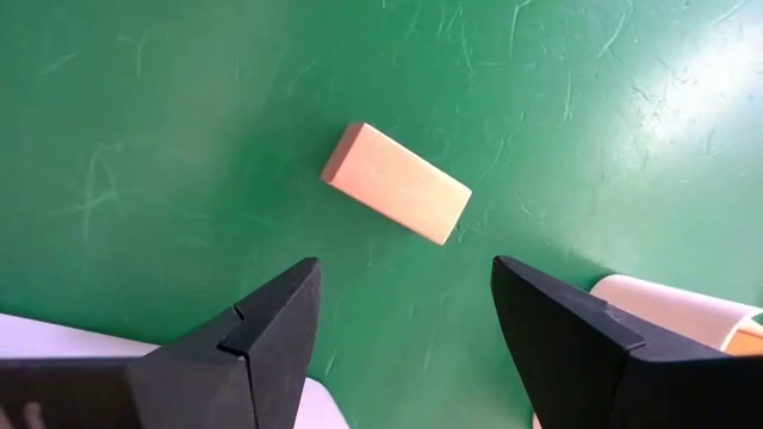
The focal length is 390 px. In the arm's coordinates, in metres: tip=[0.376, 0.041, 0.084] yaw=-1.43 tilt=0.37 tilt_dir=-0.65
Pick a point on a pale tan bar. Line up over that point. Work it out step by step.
Pale tan bar: at (397, 199)
Going straight down, the gripper lands at: (353, 232)
Offset right in the picture ≈ 0.014 m
Offset up in the picture ≈ 0.018 m
Picture right, in the arm's axes = (cos(yaw), sin(yaw)) = (cos(-1.43), sin(-1.43)) = (0.140, -0.990)
Picture up, in the arm's axes = (-sin(yaw), cos(yaw)) = (0.990, 0.140)
Move = offset right × picture right + offset up × picture up = 0.014 × (0.140, -0.990) + 0.018 × (0.990, 0.140) = (0.020, -0.011) m
New position = tip + move = (0.376, 0.041) + (0.020, -0.011) = (0.396, 0.030) m
Distance to move = √(0.020² + (-0.011)²) = 0.023 m
Already lined up (within 0.02 m)? 0.023 ≥ 0.02, so no
